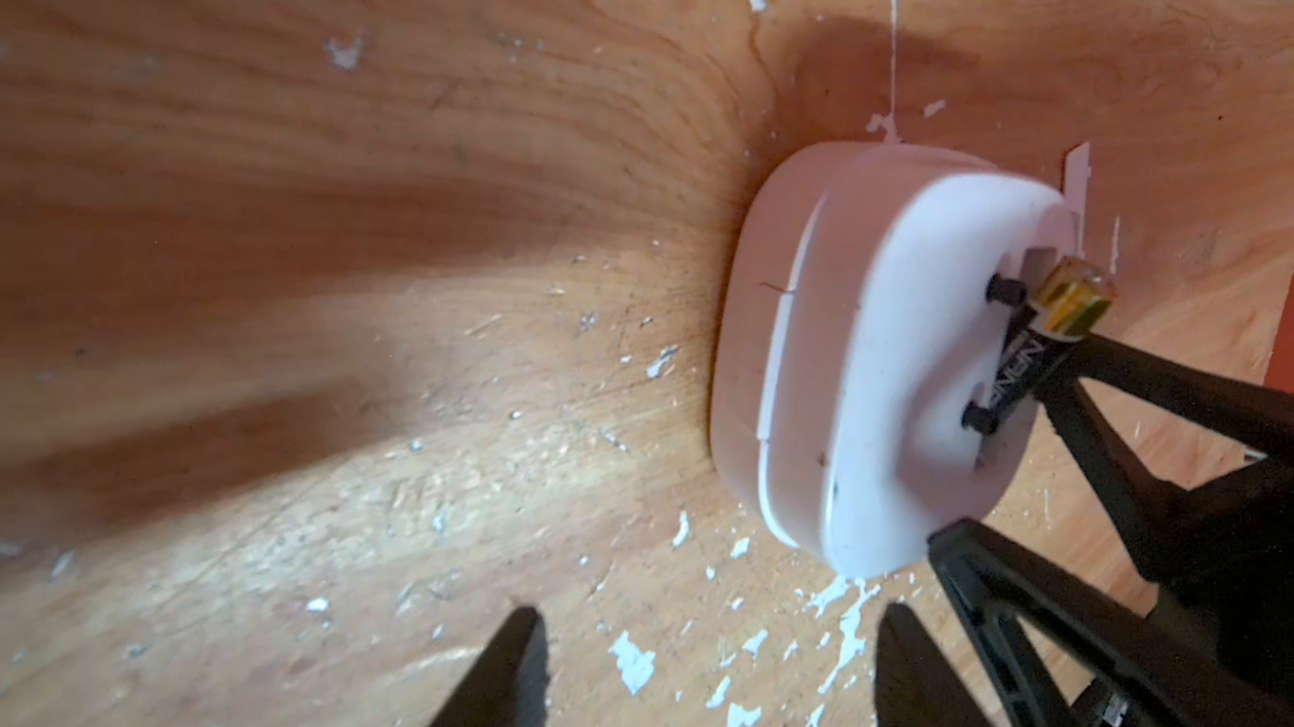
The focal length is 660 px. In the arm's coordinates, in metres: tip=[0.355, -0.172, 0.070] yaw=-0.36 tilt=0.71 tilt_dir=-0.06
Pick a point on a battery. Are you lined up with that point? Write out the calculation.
Battery: pixel (1029, 352)
Going straight down, the gripper lands at: (553, 478)
Offset right in the picture ≈ 0.103 m
Offset up in the picture ≈ 0.013 m
Picture right, in the arm's axes = (cos(yaw), sin(yaw)) = (cos(-0.36), sin(-0.36)) = (0.936, -0.352)
Picture up, in the arm's axes = (-sin(yaw), cos(yaw)) = (0.352, 0.936)
Move = offset right × picture right + offset up × picture up = 0.103 × (0.936, -0.352) + 0.013 × (0.352, 0.936) = (0.101, -0.024) m
Goal = tip + move = (0.355, -0.172) + (0.101, -0.024) = (0.456, -0.196) m
Length of the move = √(0.101² + (-0.024)²) = 0.104 m
Lined up (within 0.02 m)? 0.104 ≥ 0.02, so no
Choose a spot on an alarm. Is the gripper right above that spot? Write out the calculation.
Alarm: pixel (858, 352)
Going straight down, the gripper lands at: (553, 478)
Offset right in the picture ≈ 0.049 m
Offset up in the picture ≈ 0.025 m
Picture right, in the arm's axes = (cos(yaw), sin(yaw)) = (cos(-0.36), sin(-0.36)) = (0.936, -0.352)
Picture up, in the arm's axes = (-sin(yaw), cos(yaw)) = (0.352, 0.936)
Move = offset right × picture right + offset up × picture up = 0.049 × (0.936, -0.352) + 0.025 × (0.352, 0.936) = (0.055, 0.006) m
Goal = tip + move = (0.355, -0.172) + (0.055, 0.006) = (0.410, -0.166) m
Length of the move = √(0.055² + 0.006²) = 0.055 m
Lined up (within 0.02 m)? 0.055 ≥ 0.02, so no
